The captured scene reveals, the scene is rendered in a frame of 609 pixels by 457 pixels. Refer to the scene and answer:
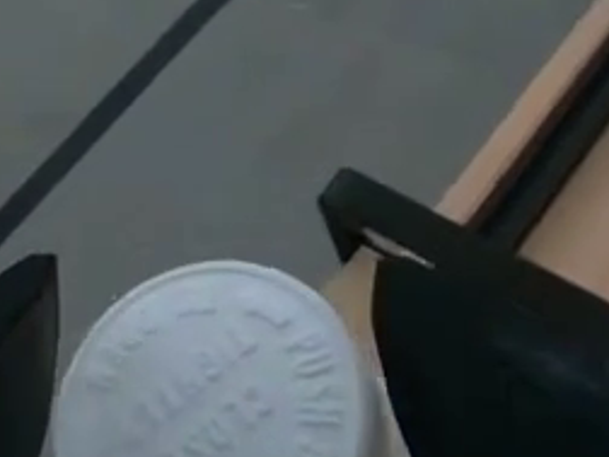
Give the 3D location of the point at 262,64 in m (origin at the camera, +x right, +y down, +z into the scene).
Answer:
(-0.089, -0.336, 1.593)

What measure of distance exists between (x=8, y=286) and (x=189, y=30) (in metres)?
1.677

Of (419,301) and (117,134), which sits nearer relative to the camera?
(419,301)

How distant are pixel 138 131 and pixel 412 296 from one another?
1.529 meters

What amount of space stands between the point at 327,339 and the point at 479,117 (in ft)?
4.508

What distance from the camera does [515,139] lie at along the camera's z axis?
381 mm

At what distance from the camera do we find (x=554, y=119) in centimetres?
38.0

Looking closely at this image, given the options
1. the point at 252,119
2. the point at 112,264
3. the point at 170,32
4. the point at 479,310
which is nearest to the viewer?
the point at 479,310

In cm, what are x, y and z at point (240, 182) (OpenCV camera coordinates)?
(-12.3, -8.6, 145.9)

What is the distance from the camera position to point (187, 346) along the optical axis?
0.103 m

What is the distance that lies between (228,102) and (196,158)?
0.141 m

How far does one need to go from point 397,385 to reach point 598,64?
0.328 meters

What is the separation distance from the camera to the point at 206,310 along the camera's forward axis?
105 mm

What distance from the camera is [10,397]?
0.077 m

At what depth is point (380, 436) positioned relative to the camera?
10.1 centimetres

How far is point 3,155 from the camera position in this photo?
5.326 ft

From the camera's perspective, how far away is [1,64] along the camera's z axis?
1775 millimetres

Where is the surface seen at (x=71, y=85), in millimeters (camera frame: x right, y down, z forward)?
(-524, -320, 1689)

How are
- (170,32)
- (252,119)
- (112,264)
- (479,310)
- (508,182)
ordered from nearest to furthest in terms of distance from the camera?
(479,310), (508,182), (112,264), (252,119), (170,32)

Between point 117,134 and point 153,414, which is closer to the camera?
point 153,414

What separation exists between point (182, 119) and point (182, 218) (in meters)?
0.236

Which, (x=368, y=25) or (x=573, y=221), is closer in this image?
(x=573, y=221)

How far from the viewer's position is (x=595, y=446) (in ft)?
0.231
